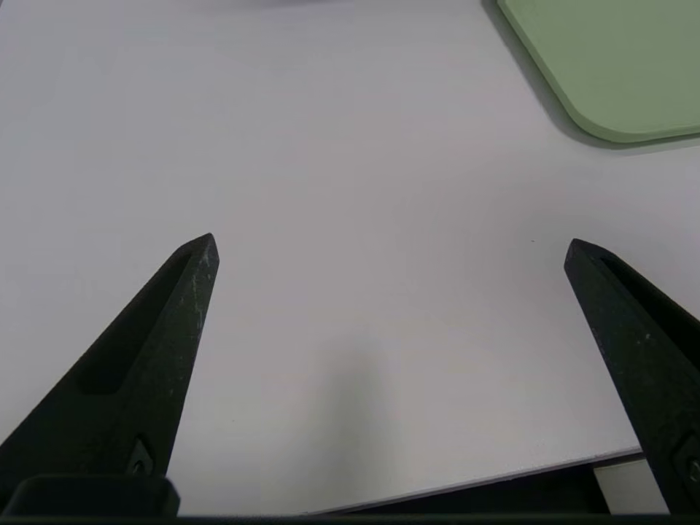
From where this photo was taken, how far away is the green tray near (660,66)? I need it in mm. No need to be exact. Answer in JSON. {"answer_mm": 339}
Is the spot at pixel (593,397) in front of the spot at pixel (690,201), as seen from the camera? Answer in JSON. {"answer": true}
Is the spot at pixel (567,416) or is the spot at pixel (69,318) the farther one from the camera? Answer in JSON. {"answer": "spot at pixel (69,318)"}
Camera distance of the spot at pixel (65,93)? I need it in mm. No need to be exact. Answer in JSON. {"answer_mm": 349}
Let me check the distance from the spot at pixel (690,201) to the spot at pixel (567,416). I need it in mm. No need to be exact. Answer in JSON. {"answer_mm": 160}
How far from the camera would you say the spot at pixel (275,41) is? I need it in mm. No need to be exact. Answer in JSON. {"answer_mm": 375}
Find the real distance, not the image one, between the green tray near (660,66) and the spot at pixel (275,41). I need it in mm. No need to be exact. Answer in JSON. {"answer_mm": 290}
